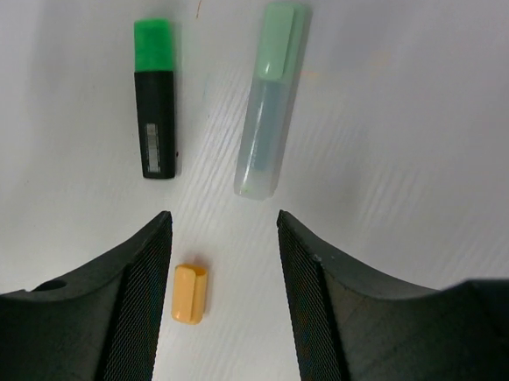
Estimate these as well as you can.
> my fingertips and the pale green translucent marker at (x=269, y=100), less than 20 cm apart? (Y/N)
Y
